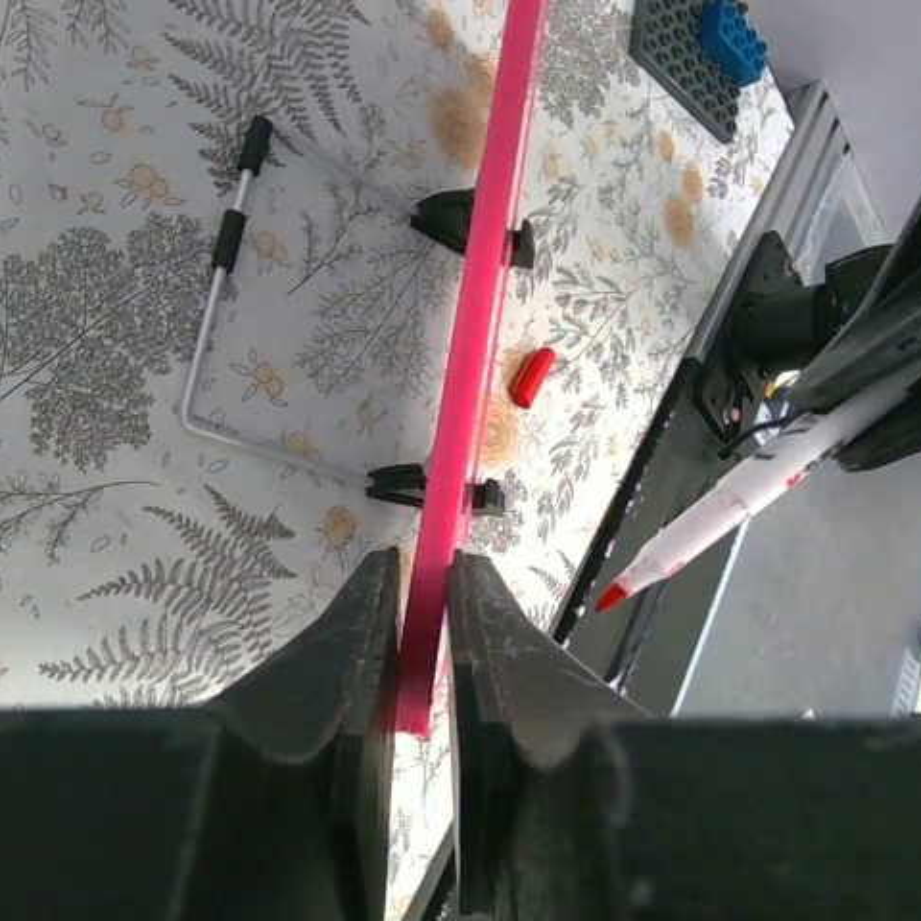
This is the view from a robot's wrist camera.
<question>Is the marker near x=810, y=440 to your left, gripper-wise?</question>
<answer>no</answer>
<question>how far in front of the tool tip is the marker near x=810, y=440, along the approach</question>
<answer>around 2.8 centimetres</answer>
